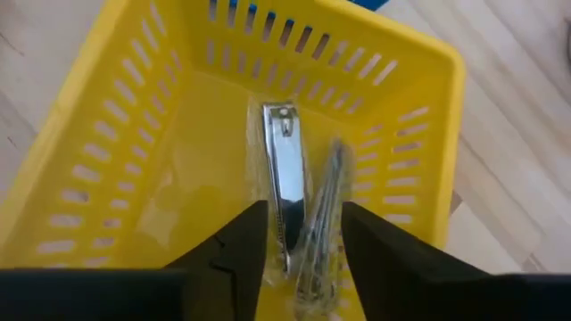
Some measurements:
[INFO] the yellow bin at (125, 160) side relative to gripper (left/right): left
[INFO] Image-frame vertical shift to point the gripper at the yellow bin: up
